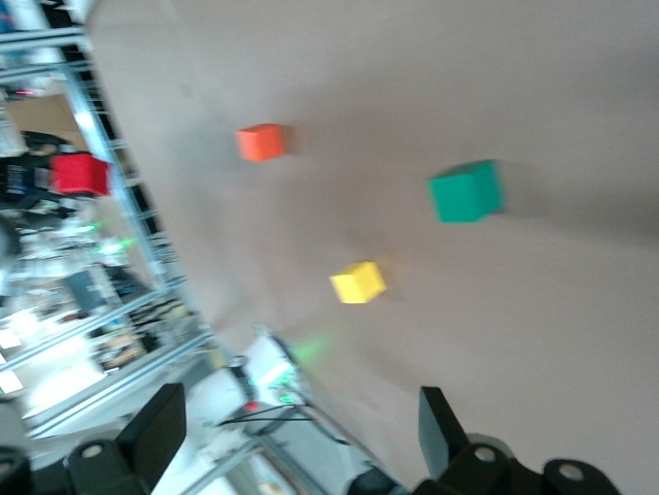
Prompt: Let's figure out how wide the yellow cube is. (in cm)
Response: 7.5

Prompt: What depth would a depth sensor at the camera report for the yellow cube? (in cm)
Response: 59.8

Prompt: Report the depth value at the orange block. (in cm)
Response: 64.7

